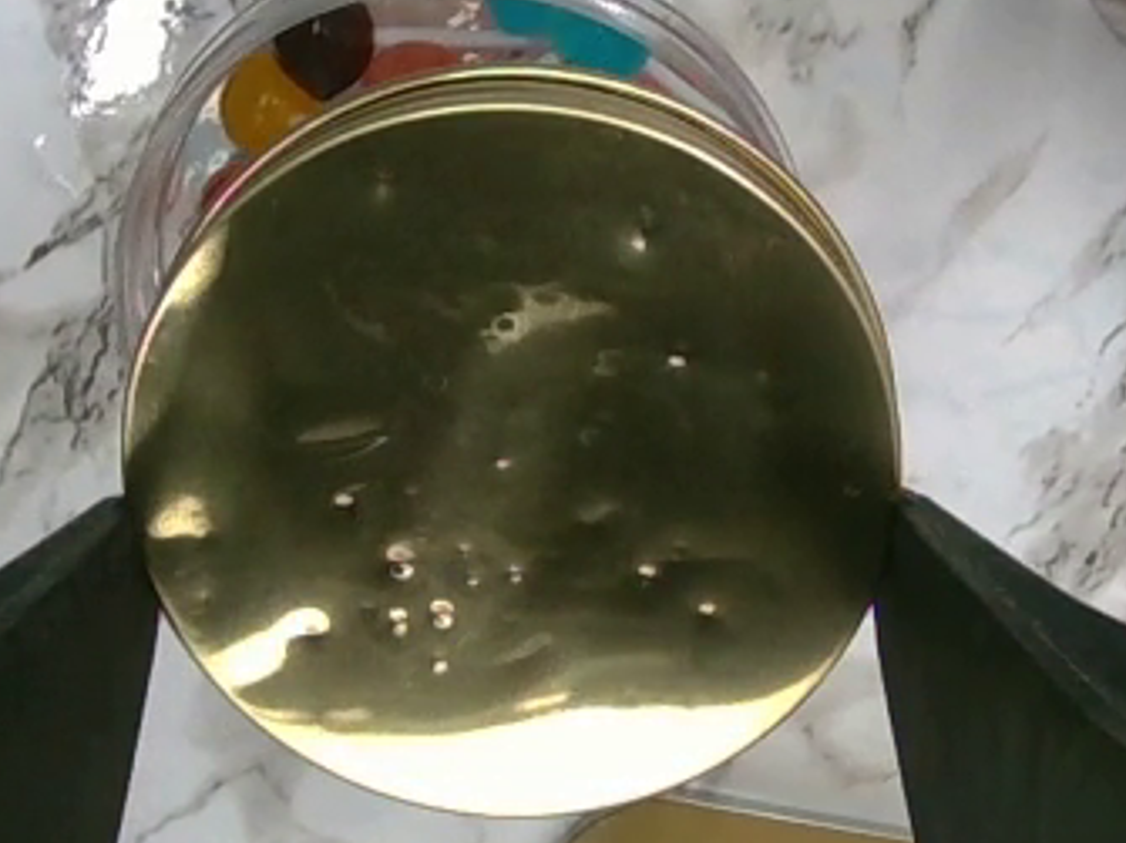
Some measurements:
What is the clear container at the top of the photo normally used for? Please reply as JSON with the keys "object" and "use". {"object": "clear container", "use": "storing small items"}
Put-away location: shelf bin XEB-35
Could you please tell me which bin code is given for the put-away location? XEB-35
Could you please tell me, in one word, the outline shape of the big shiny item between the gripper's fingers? Round
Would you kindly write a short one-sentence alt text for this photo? A gripper holds a dented gold lid above a clear container of colourful pieces on a marble-patterned surface.
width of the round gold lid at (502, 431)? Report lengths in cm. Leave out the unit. 7.8
